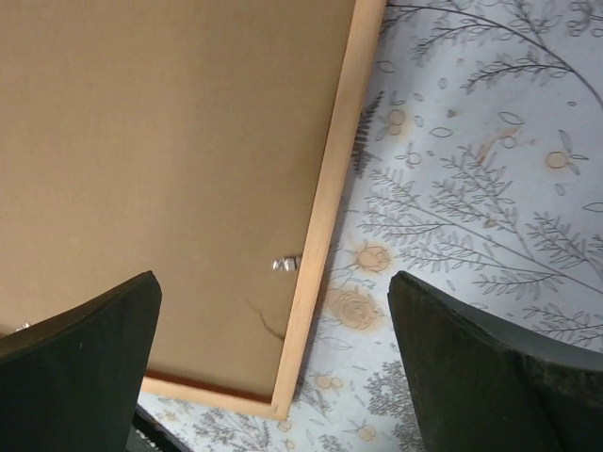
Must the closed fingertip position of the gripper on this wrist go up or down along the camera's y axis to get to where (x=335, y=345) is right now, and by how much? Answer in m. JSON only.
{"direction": "down", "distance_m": 0.062}

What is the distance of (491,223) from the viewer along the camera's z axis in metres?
0.220

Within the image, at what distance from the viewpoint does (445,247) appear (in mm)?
233

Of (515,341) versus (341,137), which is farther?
(341,137)

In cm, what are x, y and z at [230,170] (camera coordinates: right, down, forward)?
(-4.3, -3.3, 24.5)

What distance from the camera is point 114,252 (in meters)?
0.273

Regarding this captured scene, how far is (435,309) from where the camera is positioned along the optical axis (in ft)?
0.349

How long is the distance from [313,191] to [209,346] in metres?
0.139

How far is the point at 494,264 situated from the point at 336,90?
0.126 m

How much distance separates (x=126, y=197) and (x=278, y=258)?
106mm

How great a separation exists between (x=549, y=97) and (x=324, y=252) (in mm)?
137

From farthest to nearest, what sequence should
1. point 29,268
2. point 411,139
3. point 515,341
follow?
point 29,268
point 411,139
point 515,341

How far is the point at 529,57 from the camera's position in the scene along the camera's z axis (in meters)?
0.193

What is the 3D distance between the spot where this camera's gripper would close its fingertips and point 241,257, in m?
0.119

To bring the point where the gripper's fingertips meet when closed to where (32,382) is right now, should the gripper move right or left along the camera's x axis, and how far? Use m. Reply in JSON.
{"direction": "left", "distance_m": 0.037}

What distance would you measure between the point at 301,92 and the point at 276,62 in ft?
0.069

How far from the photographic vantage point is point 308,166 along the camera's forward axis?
238 millimetres

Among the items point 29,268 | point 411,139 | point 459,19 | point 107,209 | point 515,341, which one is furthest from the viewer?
point 29,268

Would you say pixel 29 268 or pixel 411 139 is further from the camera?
pixel 29 268

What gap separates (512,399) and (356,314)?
0.649 feet

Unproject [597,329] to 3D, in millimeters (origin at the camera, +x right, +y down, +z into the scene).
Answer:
(149, 52, 213)

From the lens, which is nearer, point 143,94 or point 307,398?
point 143,94

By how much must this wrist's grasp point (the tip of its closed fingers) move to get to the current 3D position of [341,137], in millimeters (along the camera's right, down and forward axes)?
(32, -68, 76)

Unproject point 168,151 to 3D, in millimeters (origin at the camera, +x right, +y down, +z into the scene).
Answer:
(-82, -46, 245)

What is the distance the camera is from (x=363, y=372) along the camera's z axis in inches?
10.97

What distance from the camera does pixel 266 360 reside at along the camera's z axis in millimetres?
290

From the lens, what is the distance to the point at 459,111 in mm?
210
